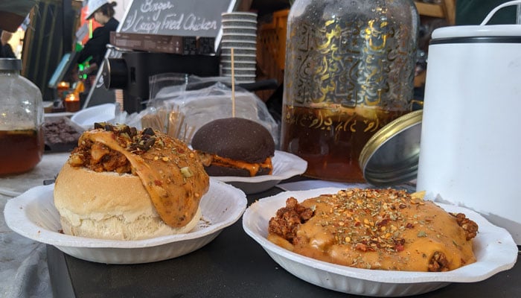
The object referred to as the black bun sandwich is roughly 9 centimetres long.
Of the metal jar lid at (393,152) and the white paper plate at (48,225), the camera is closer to the white paper plate.
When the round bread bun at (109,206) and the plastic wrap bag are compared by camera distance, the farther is the plastic wrap bag.
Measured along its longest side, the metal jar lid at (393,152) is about 9 centimetres.
